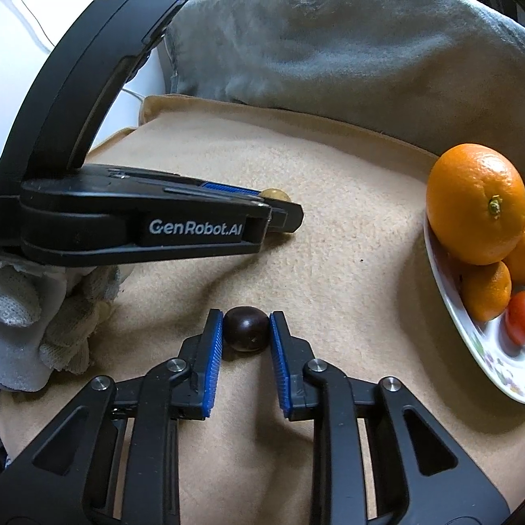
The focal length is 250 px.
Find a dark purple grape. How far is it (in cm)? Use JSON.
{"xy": [246, 325], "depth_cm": 11.5}
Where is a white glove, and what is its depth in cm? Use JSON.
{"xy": [35, 314], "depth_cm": 7.3}
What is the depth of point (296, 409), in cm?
6.5
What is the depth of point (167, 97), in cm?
31.7
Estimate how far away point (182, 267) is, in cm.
16.4
